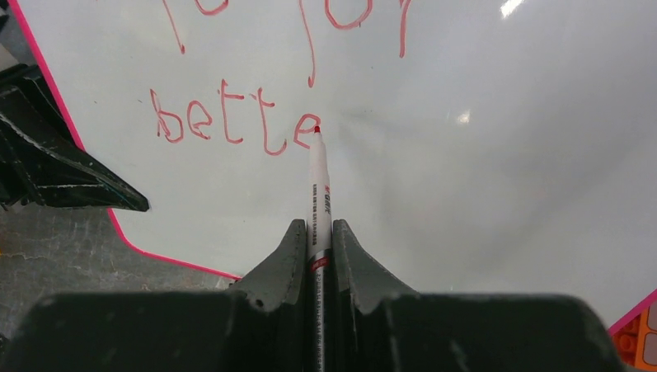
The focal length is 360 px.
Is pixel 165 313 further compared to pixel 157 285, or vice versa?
pixel 157 285

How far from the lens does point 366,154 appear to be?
0.212 meters

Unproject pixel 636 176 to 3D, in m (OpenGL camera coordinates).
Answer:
(0.158, 0.005, -0.182)

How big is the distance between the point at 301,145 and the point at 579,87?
0.475 ft

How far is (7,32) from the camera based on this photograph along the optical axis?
0.789 feet

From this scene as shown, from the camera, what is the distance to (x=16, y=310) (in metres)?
0.369

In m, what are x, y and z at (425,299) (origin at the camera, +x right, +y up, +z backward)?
(0.009, -0.011, -0.034)

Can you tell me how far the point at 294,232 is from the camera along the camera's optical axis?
4.92 inches

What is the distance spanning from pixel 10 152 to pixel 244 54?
0.641 ft

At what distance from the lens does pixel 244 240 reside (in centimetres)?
29.3

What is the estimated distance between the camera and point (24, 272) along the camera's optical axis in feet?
1.223

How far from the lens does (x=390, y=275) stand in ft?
0.293

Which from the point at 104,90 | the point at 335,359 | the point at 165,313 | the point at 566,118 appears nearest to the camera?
the point at 165,313

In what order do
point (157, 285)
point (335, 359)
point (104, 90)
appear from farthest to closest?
point (157, 285) > point (104, 90) > point (335, 359)

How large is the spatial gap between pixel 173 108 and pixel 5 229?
312 millimetres

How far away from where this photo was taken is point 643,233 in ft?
0.664

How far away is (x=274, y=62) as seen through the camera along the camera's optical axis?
0.622ft

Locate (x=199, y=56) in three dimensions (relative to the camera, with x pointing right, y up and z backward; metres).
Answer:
(-0.072, 0.072, -0.198)

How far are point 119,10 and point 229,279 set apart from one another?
0.799 ft

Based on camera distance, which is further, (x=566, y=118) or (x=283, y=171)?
(x=283, y=171)

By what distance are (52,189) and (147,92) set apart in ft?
0.431

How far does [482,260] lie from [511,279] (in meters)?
0.027

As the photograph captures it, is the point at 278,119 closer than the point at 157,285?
Yes
